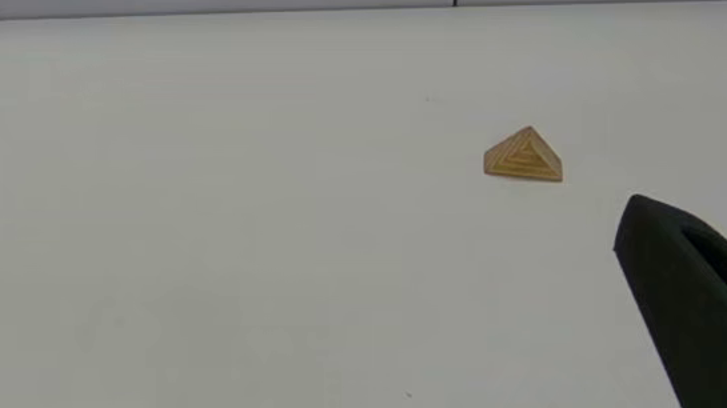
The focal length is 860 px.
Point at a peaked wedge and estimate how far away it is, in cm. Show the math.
Location: (524, 158)
Edge pixels: (489, 149), (558, 156)
Apparent size = sqrt((558 - 489)**2 + (156 - 149)**2) = 69 px
Physical size ~ 4.2 cm
Depth = focal length * physical size / apparent size = 860 * 4.2 / 69 = 52.3 cm
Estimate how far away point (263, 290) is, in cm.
46.9
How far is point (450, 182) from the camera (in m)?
0.54
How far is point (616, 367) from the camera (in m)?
0.42
